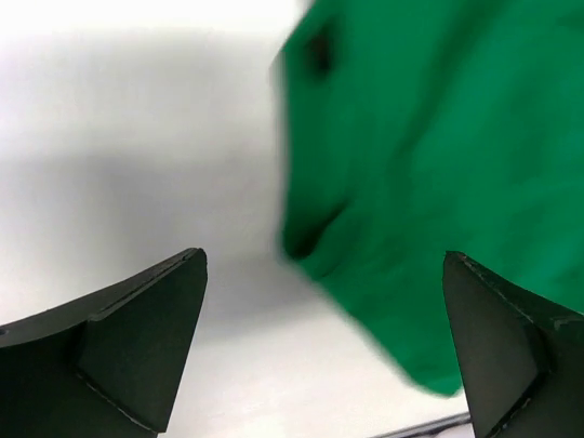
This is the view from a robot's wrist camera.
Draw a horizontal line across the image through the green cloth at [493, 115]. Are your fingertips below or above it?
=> below
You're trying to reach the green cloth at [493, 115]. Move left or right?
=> right
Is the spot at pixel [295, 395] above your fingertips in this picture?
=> no
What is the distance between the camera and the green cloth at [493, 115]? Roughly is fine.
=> approx. 8 in
